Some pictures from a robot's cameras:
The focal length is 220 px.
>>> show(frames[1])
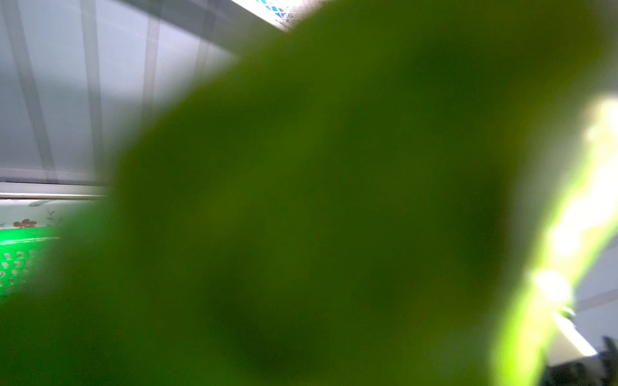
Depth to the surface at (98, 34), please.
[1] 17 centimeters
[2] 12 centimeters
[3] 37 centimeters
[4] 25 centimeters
4
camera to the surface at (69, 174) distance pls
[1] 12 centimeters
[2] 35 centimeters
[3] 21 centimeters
2
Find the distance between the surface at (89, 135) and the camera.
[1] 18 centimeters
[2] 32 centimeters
2
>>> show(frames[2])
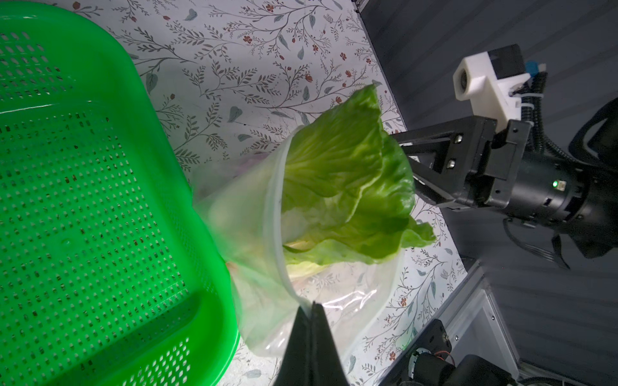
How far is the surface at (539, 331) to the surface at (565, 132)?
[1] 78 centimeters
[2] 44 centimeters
2
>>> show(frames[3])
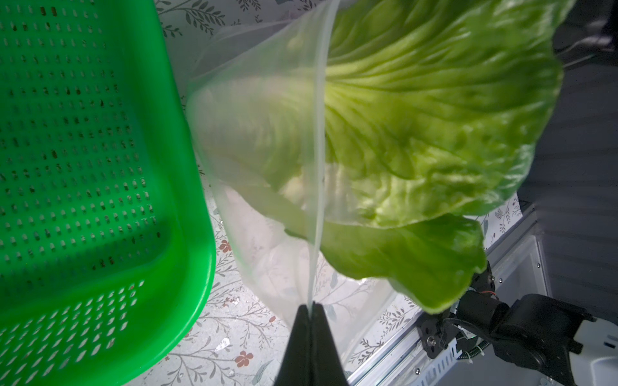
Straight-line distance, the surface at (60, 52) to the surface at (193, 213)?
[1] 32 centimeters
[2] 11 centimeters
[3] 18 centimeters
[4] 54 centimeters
3
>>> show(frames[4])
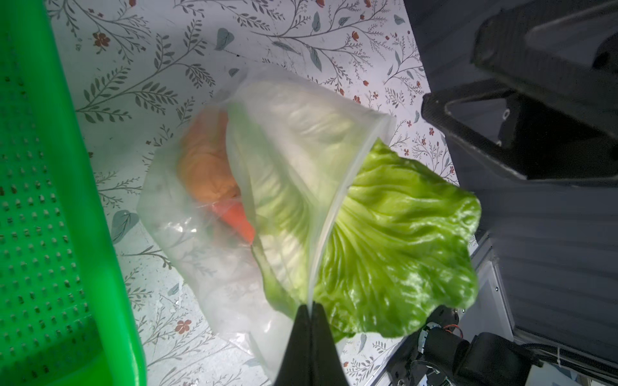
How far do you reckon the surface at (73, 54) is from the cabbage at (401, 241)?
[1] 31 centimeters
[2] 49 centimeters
1
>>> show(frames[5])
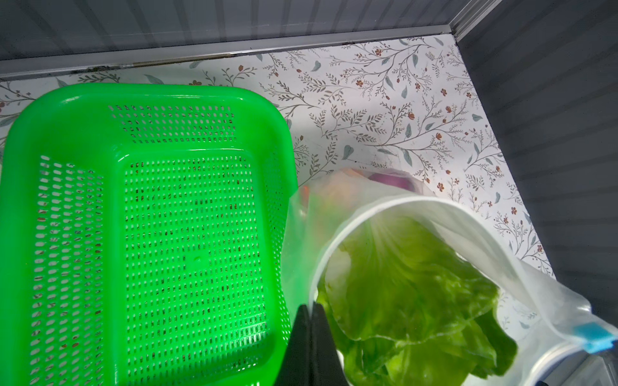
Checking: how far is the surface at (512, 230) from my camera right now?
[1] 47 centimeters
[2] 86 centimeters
1
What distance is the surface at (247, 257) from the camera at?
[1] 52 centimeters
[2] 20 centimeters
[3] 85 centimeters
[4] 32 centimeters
4
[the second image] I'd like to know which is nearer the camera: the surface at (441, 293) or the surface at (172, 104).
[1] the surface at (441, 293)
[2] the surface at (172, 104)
2
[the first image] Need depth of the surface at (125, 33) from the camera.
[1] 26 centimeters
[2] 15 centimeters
1
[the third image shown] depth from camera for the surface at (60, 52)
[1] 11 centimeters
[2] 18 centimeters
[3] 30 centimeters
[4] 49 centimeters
2
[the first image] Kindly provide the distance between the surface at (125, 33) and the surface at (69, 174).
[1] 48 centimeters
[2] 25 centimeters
2
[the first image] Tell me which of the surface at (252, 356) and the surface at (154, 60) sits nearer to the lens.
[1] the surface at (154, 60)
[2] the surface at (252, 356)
2
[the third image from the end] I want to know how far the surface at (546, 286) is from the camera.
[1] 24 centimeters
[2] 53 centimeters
2
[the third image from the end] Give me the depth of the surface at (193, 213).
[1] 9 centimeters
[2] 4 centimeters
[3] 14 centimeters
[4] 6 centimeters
3
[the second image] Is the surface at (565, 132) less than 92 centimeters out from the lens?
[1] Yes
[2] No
1
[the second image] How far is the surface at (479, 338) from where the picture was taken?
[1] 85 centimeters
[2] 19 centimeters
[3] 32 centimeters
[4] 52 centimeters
4
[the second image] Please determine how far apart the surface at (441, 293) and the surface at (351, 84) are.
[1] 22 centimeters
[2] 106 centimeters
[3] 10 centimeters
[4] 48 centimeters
4
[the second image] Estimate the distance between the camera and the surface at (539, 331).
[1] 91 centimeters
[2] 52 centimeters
2
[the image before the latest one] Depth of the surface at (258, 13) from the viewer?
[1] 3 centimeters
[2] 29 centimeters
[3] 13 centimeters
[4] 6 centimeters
2
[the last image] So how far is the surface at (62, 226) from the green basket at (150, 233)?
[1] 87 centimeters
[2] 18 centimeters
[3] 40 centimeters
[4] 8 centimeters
4
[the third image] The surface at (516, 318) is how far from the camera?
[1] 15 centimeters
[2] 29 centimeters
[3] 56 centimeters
2
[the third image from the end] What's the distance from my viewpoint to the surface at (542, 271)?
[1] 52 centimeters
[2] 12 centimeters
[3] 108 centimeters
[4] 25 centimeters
1
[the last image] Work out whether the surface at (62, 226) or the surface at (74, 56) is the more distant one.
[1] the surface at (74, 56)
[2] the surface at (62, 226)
1
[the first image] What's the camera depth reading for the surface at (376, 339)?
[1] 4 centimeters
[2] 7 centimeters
2
